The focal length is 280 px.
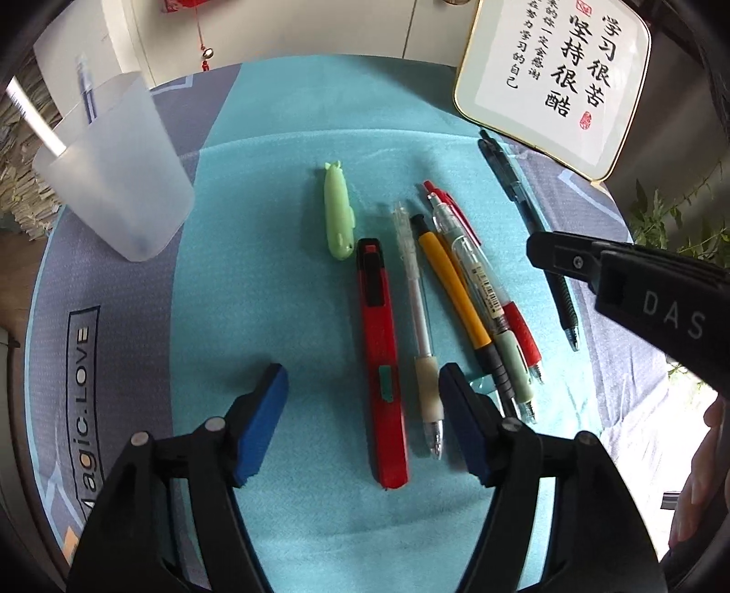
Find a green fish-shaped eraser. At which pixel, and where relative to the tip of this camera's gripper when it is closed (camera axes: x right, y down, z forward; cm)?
[339, 210], offset (-1.4, -8.1, 1.3)

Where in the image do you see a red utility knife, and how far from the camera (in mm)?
[381, 346], 125 mm

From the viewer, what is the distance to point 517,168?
192 millimetres

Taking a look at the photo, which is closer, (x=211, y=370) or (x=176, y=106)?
(x=211, y=370)

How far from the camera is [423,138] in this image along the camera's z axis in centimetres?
18.7

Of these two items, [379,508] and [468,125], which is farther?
[468,125]

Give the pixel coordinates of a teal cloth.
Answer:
(283,151)

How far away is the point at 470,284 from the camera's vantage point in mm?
141

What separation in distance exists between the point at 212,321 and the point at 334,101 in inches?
7.90

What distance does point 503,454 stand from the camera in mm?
62

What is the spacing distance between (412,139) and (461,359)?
16.0 centimetres

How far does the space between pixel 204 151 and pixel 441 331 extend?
206 mm

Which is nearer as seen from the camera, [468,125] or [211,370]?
[211,370]

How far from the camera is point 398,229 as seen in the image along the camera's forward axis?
152 millimetres

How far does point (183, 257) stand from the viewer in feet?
0.45

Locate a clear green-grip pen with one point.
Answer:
[483,292]

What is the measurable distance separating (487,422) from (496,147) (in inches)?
5.93

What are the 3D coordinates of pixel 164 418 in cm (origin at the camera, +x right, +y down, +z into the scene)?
(-10.3, 6.1, 10.5)

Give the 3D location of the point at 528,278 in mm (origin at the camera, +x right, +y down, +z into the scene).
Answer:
(102, -12, 157)

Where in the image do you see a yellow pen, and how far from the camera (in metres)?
(456,287), 0.141 metres

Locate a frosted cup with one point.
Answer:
[119, 173]

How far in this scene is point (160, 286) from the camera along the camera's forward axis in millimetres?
128

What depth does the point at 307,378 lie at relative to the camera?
0.12 m
